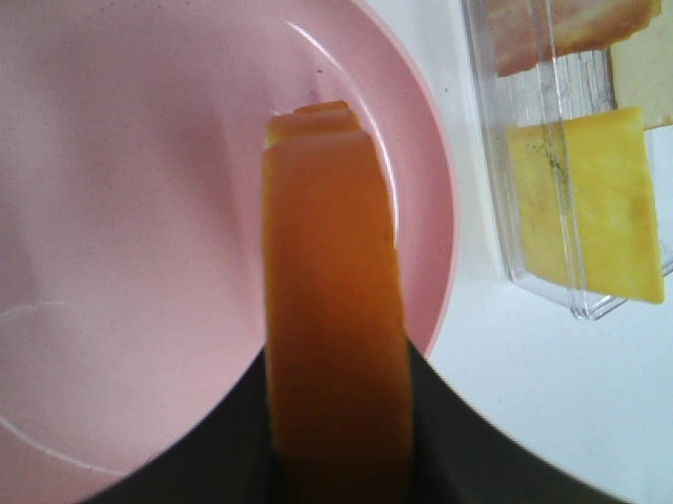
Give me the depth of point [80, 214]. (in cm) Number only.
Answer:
18.0
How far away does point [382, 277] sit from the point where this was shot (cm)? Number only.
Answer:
6.8
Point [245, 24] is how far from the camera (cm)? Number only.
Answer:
19.4
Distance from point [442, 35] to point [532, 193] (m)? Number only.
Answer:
0.087
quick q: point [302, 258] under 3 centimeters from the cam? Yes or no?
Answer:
No
